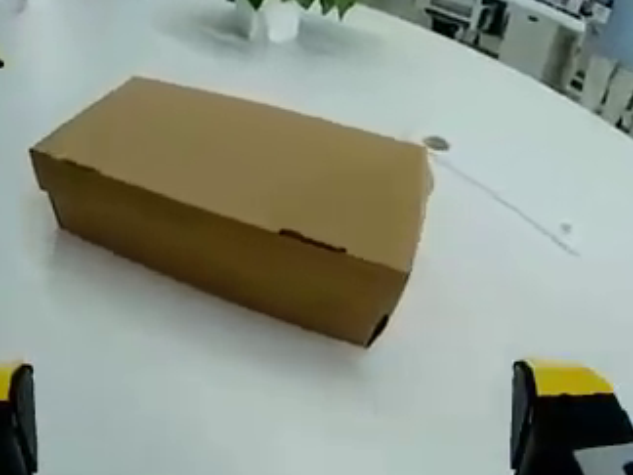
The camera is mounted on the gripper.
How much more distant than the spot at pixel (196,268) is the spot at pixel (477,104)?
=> 38.7 centimetres
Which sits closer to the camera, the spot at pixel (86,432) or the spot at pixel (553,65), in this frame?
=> the spot at pixel (86,432)
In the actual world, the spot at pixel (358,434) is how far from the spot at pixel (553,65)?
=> 319.2 centimetres
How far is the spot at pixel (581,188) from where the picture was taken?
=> 52.3 centimetres
